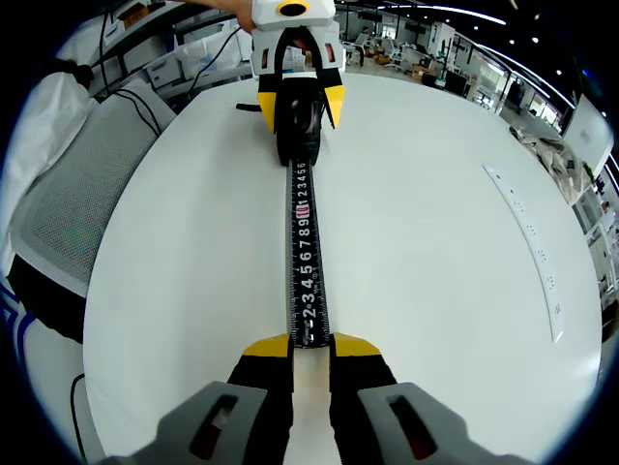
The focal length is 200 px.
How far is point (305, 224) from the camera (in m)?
0.153
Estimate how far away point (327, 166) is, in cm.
21.1
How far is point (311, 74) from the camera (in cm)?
42.9
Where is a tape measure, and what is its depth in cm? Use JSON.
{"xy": [310, 331], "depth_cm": 11.5}
